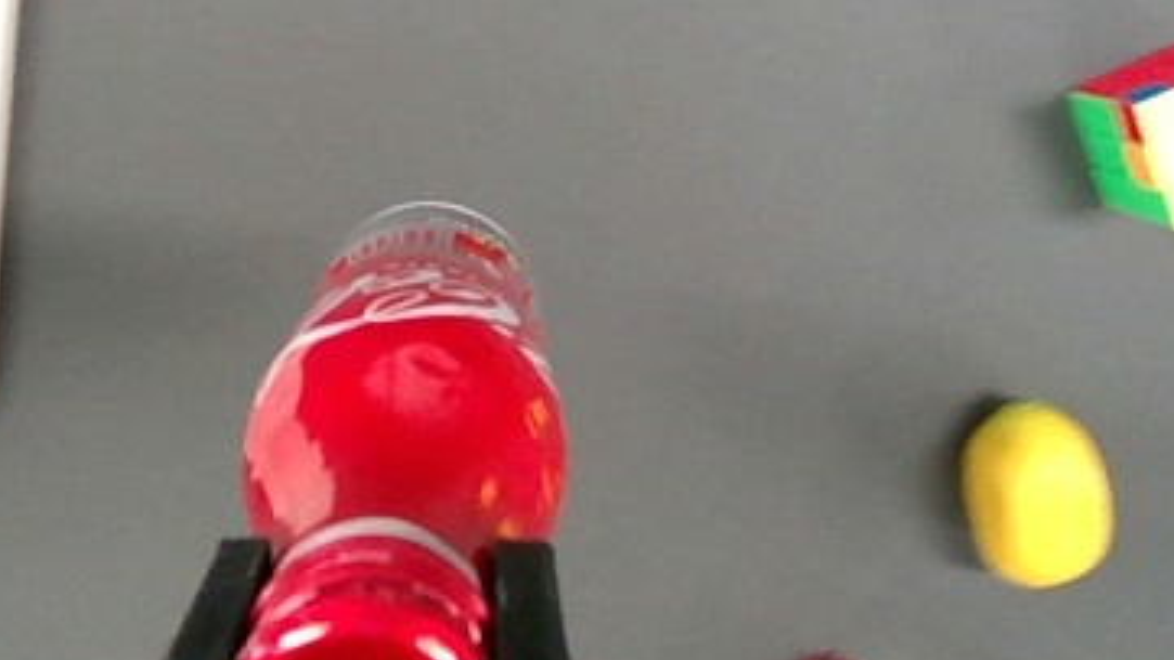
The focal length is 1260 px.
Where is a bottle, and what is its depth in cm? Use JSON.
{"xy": [401, 476], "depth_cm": 15.8}
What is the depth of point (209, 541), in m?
0.549
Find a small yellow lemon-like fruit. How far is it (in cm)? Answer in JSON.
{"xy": [1039, 489], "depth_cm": 49.7}
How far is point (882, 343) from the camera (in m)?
0.549
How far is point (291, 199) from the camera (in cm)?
53.2
